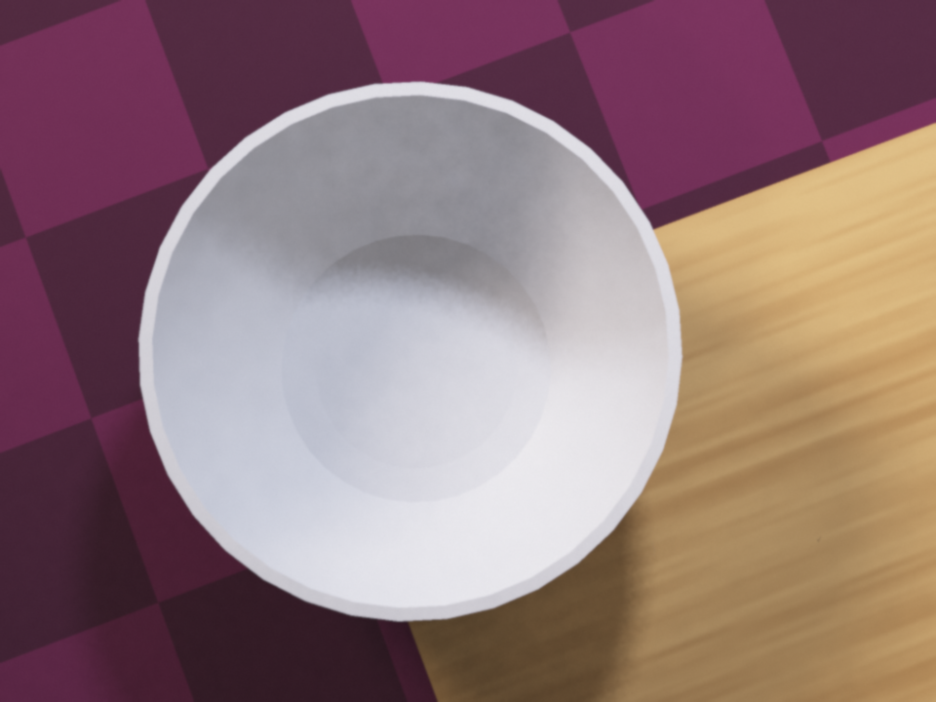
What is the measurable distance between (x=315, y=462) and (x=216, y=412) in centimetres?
2.9

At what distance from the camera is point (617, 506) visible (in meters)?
0.544

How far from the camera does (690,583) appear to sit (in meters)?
0.584

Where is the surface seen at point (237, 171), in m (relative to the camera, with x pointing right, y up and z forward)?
(-0.053, 0.042, 0.558)

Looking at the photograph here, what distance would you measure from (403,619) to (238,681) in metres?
0.062

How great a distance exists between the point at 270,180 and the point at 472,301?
0.059 m

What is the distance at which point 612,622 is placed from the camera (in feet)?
1.915

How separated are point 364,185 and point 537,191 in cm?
4.2

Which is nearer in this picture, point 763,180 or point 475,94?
point 475,94

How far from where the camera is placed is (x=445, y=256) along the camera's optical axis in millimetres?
591

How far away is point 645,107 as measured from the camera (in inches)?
23.63

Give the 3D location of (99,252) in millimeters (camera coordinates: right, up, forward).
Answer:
(-91, 25, 598)

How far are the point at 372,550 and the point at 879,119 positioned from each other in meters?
0.165

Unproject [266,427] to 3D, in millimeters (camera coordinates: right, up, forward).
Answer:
(-49, -18, 581)

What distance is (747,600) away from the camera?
584 millimetres

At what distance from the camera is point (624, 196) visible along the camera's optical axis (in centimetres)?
55.3

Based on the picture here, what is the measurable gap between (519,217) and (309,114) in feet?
0.195

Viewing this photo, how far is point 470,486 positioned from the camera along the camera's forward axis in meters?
0.584

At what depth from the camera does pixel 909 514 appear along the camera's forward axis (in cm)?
58.6

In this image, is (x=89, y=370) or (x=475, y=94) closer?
(x=475, y=94)
